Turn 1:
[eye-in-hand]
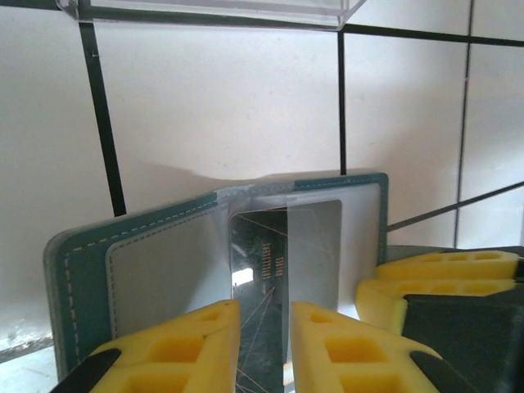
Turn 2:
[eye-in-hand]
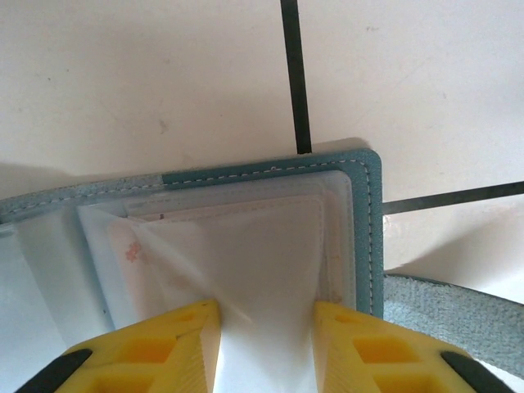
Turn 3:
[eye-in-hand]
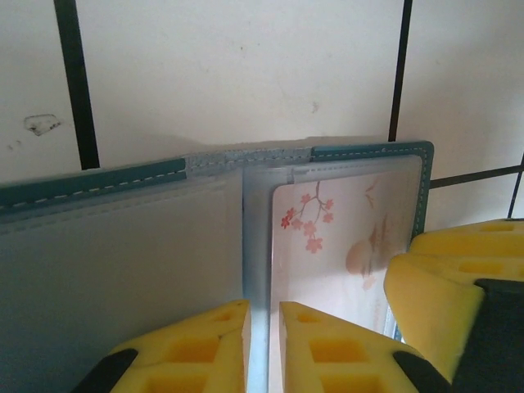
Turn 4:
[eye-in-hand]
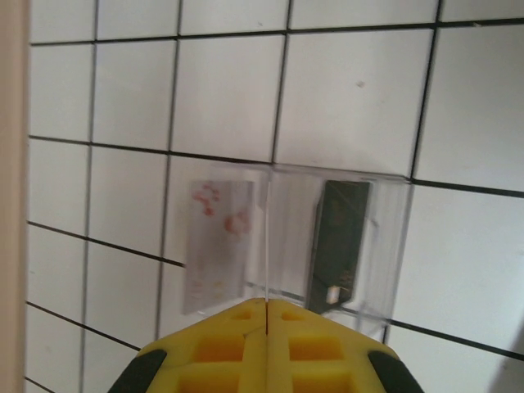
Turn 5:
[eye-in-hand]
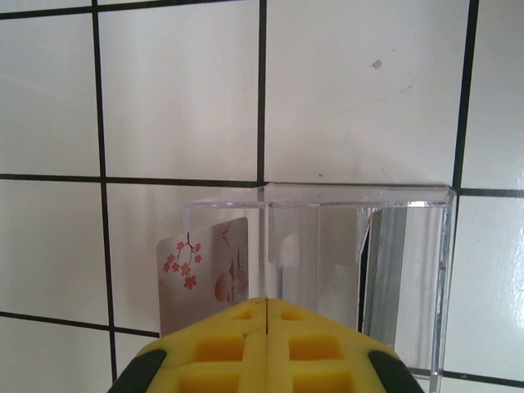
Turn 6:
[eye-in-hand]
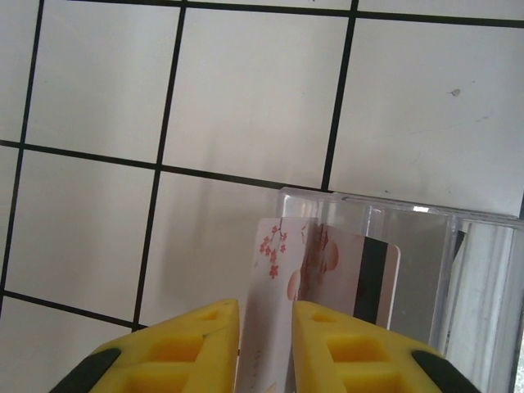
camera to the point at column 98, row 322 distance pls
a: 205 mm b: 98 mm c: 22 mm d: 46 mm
a

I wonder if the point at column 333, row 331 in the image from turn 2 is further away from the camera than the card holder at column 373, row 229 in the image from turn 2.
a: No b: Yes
a

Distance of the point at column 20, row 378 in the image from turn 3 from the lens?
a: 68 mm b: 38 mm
a

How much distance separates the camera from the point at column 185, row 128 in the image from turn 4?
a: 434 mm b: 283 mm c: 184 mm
b

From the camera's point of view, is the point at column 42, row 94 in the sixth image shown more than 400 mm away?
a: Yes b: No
b

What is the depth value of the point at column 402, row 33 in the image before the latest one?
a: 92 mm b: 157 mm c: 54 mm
b

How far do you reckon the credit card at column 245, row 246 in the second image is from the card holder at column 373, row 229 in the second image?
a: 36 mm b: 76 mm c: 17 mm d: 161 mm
a

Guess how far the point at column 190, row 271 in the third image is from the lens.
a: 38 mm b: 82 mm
b

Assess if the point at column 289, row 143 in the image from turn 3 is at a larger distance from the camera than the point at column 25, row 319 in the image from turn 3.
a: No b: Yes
b

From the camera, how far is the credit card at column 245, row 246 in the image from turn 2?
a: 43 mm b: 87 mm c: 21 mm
b

